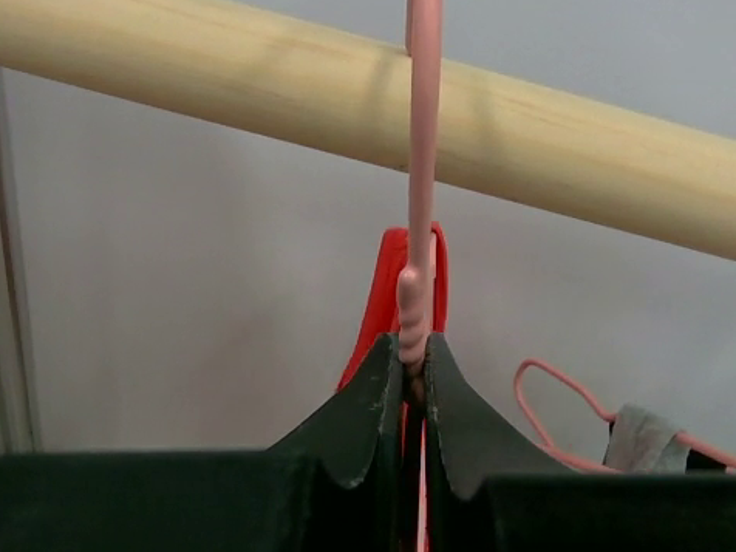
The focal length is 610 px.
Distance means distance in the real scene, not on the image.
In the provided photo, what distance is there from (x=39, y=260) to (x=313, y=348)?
0.788ft

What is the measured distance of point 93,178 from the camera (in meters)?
0.470

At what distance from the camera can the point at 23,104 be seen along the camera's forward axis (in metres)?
0.447

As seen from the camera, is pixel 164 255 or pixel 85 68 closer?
pixel 85 68

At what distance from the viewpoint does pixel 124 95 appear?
5.60 inches

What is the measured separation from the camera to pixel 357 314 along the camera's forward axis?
49.0 cm

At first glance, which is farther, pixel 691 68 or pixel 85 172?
pixel 85 172

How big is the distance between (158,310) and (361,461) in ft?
1.590

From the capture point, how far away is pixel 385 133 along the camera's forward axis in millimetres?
134

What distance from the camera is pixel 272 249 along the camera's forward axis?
472 mm

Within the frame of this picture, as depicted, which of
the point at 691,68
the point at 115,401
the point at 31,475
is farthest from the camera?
the point at 115,401

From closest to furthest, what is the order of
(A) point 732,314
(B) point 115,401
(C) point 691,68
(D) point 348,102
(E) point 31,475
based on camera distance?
(E) point 31,475
(D) point 348,102
(C) point 691,68
(A) point 732,314
(B) point 115,401

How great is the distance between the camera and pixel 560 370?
0.481m

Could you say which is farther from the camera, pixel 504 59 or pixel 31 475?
pixel 504 59

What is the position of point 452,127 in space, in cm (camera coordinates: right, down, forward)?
(1.9, -3.3, 13.3)

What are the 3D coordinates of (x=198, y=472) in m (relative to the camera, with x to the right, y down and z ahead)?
(-0.009, 0.011, 0.034)

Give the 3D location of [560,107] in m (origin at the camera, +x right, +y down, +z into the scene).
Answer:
(0.044, -0.038, 0.135)

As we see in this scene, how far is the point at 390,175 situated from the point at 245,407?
0.890 feet

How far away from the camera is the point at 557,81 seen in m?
0.369

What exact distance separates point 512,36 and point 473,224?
130mm

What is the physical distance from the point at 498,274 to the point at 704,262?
145mm

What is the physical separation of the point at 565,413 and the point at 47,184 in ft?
1.495

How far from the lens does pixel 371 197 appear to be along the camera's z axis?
43.4 centimetres
